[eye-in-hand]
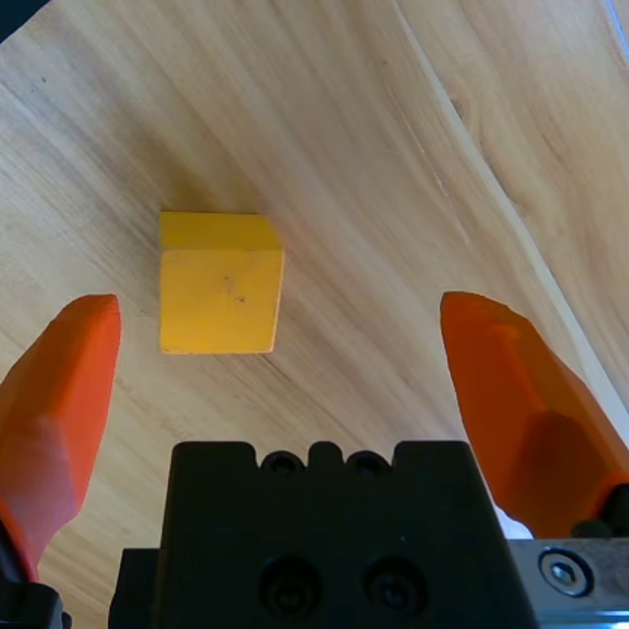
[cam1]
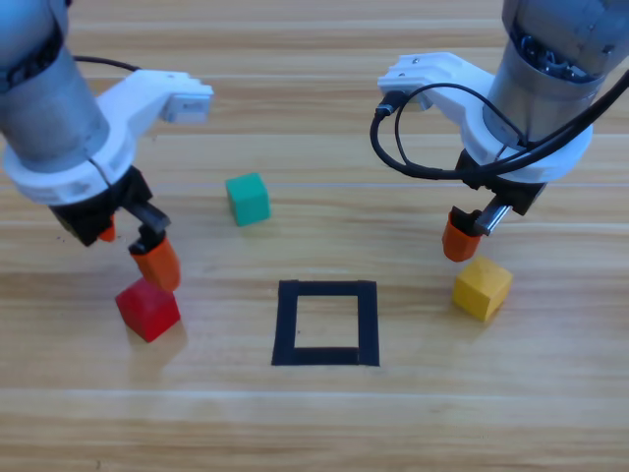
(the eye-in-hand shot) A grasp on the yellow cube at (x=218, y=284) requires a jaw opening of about 4.0 cm.
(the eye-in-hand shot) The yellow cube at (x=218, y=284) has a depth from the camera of 19.2 cm.
